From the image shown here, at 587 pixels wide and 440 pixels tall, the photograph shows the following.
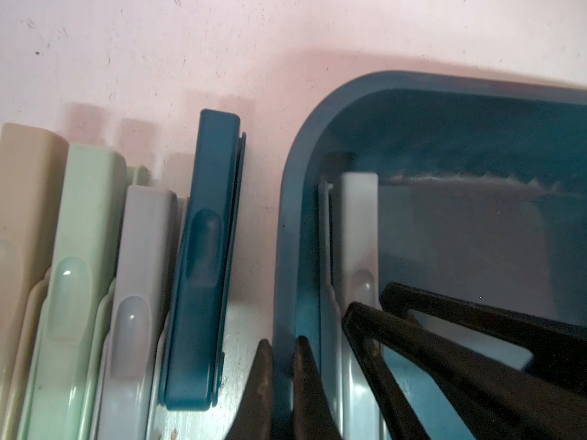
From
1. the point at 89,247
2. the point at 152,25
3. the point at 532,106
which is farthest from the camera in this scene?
the point at 152,25

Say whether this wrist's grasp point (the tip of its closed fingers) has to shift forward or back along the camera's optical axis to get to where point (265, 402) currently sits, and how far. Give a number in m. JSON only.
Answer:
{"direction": "back", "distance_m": 0.031}

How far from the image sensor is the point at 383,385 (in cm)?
10.0

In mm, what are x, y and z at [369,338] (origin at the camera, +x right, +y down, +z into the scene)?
(33, 49, 113)

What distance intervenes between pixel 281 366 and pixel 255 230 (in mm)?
83

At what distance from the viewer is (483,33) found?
0.203 meters

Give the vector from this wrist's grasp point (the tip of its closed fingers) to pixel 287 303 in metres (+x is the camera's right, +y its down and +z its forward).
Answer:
(0.006, -0.021, -0.005)

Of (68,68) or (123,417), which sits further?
(68,68)

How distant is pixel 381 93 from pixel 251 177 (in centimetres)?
8.4

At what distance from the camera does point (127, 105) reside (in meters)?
0.139

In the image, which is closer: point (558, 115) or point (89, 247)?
point (89, 247)

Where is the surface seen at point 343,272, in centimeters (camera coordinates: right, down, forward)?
(2.6, 2.7, 13.8)

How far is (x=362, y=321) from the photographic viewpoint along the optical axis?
4.42 inches

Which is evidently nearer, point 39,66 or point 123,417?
point 123,417

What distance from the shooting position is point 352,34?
0.586 feet

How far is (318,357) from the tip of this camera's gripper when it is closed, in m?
0.052

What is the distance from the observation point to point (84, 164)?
0.332 feet

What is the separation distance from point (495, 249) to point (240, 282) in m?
0.177

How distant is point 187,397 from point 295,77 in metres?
0.183

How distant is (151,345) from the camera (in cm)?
10.7

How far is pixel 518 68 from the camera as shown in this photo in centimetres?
20.8

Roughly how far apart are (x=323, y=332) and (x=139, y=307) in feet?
0.313

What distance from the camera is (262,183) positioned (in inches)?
6.15

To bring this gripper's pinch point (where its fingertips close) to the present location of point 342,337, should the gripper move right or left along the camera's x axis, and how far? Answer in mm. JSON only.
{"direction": "right", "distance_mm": 34}

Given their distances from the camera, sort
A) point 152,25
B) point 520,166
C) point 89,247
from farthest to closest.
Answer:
point 520,166 → point 152,25 → point 89,247

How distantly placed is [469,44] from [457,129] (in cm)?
11.6

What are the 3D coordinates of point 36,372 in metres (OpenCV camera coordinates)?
(-0.109, 0.061, 0.096)
